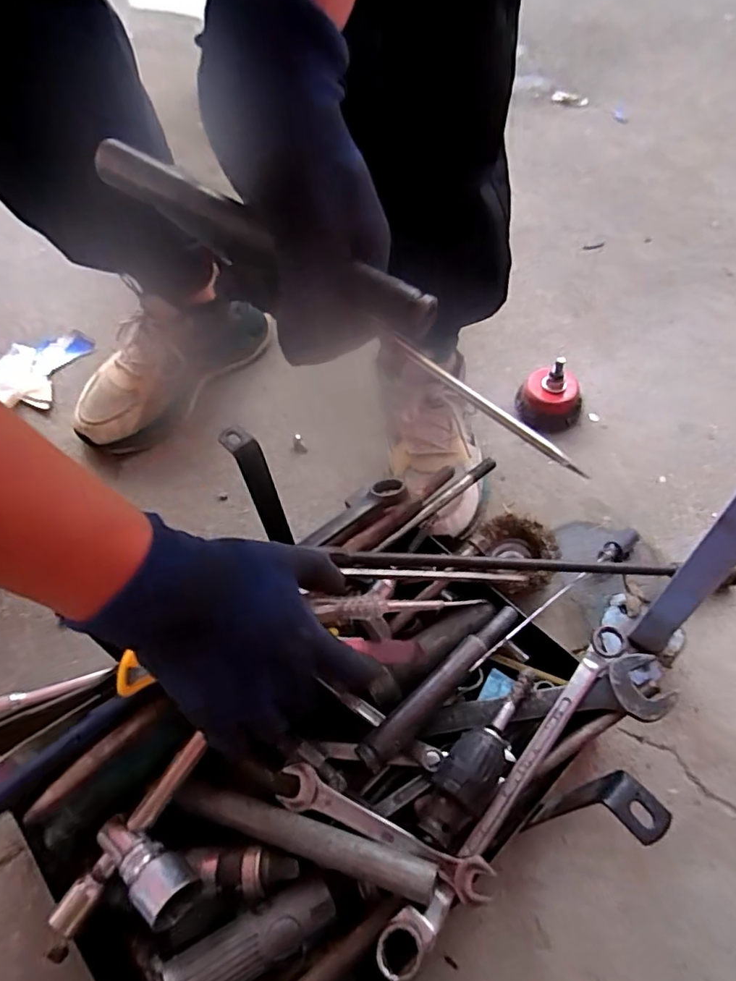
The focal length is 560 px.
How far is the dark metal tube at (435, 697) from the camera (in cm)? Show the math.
Edges: (516, 609), (365, 764)
Actual size ≈ 15.5 cm
Apparent size = √((516 − 365)² + (764 − 609)²) = 216 px
Distance = focal length × actual size / apparent size = 560 × 15.5 / 216 = 40.2 cm
